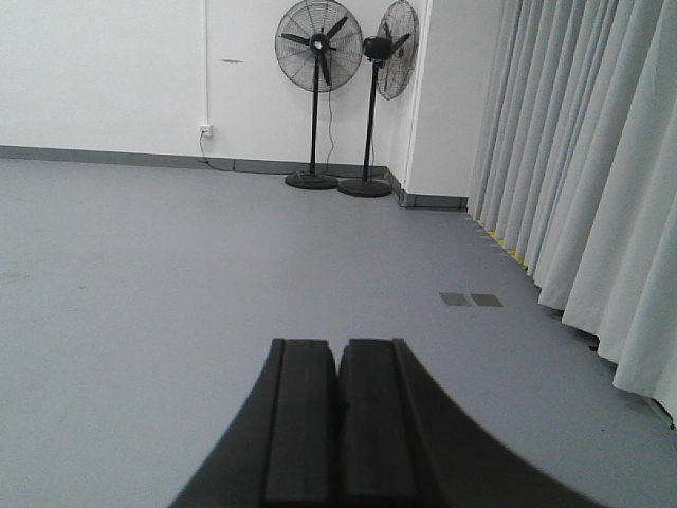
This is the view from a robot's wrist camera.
The depth at point x=417, y=101 is 10.5 feet.
Point x=344, y=199 appears at a camera distance of 11.4 feet.
Straight-line distance, point x=417, y=101 to point x=96, y=399: 8.0 feet.
The camera is separated from point x=96, y=399 by 4.9 feet.
A straight line from point x=179, y=40 to point x=298, y=64 would be 2.8 feet long.
In this image, the depth of point x=250, y=148 is roughly 13.0 feet.
The camera is separated from point x=256, y=43 by 12.1 feet.
Going straight from point x=344, y=199 to point x=256, y=43 covers 4.2 feet.
